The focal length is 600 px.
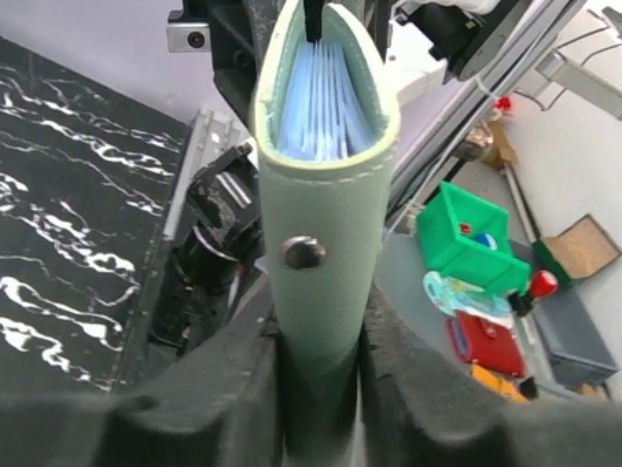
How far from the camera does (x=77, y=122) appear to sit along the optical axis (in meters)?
0.671

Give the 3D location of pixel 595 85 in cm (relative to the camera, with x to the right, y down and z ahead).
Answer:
(38.2, -19.8, 77.4)

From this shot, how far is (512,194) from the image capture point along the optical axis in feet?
10.866

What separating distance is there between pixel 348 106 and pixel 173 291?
0.504 m

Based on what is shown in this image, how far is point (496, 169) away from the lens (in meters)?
3.424

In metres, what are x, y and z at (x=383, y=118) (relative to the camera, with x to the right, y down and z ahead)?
(0.011, -0.018, 0.091)

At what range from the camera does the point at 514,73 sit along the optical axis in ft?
2.406

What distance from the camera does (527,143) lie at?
10.947ft

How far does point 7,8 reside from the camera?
2.332 ft

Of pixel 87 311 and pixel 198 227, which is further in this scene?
pixel 198 227

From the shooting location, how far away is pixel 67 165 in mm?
619

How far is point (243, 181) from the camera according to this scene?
20.54 inches

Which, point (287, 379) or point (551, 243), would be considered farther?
point (551, 243)

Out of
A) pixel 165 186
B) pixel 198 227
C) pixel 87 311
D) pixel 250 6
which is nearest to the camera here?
pixel 250 6

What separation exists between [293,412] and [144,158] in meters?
0.614

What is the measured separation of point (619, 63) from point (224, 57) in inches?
31.24

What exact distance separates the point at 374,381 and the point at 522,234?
3.233m

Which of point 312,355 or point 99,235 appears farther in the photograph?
point 99,235

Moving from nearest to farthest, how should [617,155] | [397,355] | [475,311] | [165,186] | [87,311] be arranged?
[397,355] → [87,311] → [165,186] → [475,311] → [617,155]

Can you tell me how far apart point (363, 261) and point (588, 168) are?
3153 mm

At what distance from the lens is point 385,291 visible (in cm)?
77.2

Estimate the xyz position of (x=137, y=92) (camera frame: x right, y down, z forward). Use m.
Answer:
(-0.222, -0.182, 0.766)
